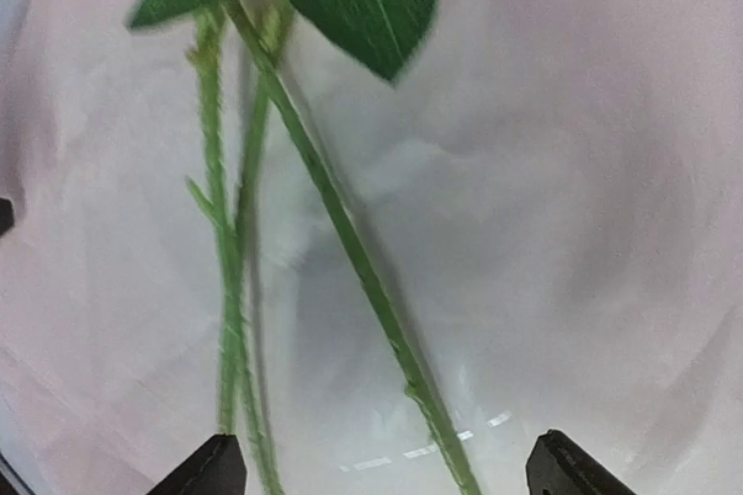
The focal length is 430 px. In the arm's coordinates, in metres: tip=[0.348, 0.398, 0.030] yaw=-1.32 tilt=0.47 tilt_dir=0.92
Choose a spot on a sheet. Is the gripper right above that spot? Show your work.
Sheet: at (568, 184)
Going straight down, the gripper lands at: (424, 403)
Error right in the image ≈ 0.039 m
Error up in the image ≈ 0.065 m
Image right, in the arm's axes = (cos(yaw), sin(yaw)) = (cos(-1.32), sin(-1.32)) = (0.248, -0.969)
Image up, in the arm's axes = (-sin(yaw), cos(yaw)) = (0.969, 0.248)
Move = error right · image right + error up · image up = 0.039 · (0.248, -0.969) + 0.065 · (0.969, 0.248) = (0.073, -0.022) m
Target = tip + move = (0.348, 0.398) + (0.073, -0.022) = (0.421, 0.376) m
Length of the move = √(0.073² + (-0.022)²) = 0.076 m
Lined up (within 0.02 m)? 0.076 ≥ 0.02, so no
